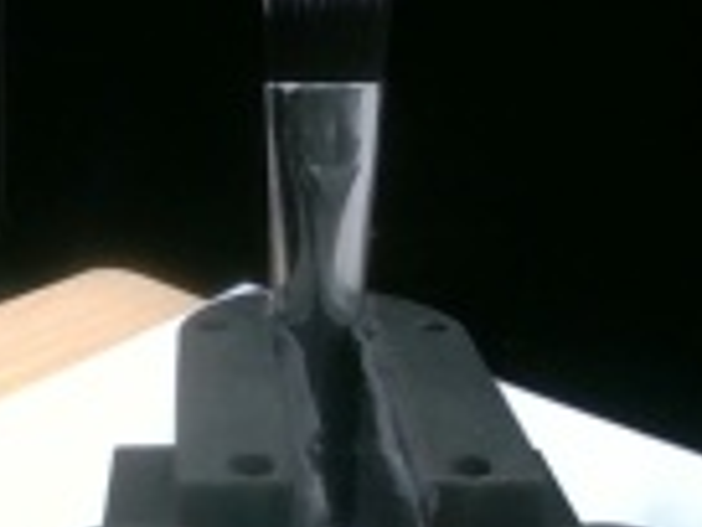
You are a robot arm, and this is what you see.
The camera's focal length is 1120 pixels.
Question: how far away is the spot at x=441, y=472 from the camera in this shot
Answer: Somewhere near 0.079 meters.

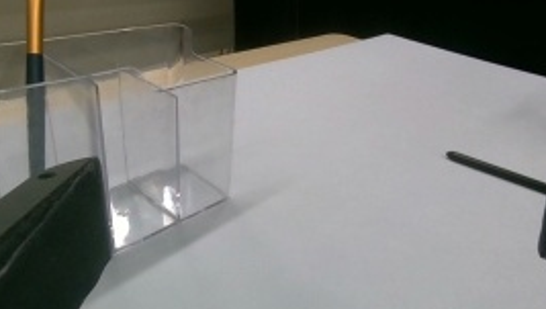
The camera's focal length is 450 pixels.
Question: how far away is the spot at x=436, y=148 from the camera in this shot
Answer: Somewhere near 0.378 meters.

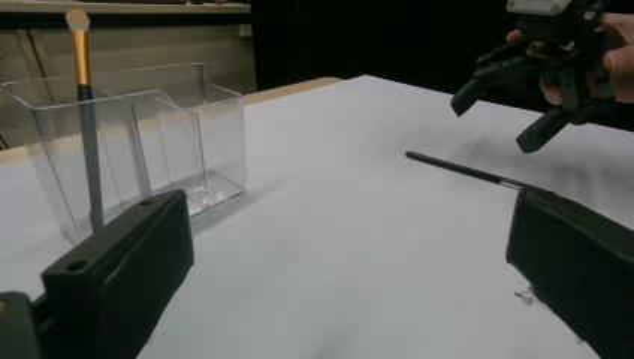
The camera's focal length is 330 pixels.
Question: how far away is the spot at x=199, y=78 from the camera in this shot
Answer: Somewhere near 0.268 meters.

